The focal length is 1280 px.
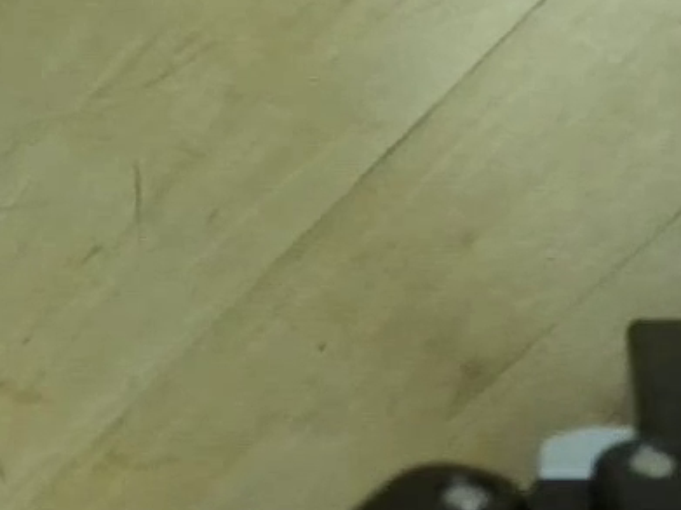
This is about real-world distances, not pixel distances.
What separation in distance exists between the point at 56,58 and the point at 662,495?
156 mm

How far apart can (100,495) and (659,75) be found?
144 mm

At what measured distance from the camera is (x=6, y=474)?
277mm

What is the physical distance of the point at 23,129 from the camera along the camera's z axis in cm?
24.5

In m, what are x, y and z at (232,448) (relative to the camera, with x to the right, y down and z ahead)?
(-0.021, 0.039, 0.266)

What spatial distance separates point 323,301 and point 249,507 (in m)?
0.051

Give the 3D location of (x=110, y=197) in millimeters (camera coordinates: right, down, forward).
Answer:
(-42, -11, 248)

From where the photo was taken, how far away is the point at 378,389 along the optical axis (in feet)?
0.839

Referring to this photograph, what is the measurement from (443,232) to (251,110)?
4.1 centimetres

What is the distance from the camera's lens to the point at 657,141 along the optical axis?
22.7 cm

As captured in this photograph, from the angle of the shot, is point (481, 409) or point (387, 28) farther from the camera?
point (481, 409)

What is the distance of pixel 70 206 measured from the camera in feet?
0.821

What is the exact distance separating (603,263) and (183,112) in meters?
0.082

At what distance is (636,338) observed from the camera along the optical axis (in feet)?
0.507

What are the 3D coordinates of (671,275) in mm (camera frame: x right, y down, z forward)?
(63, 4, 237)

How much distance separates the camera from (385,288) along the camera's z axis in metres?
0.247

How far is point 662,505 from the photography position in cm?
11.6

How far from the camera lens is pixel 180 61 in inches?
9.27

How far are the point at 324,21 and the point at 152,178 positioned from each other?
0.147 ft
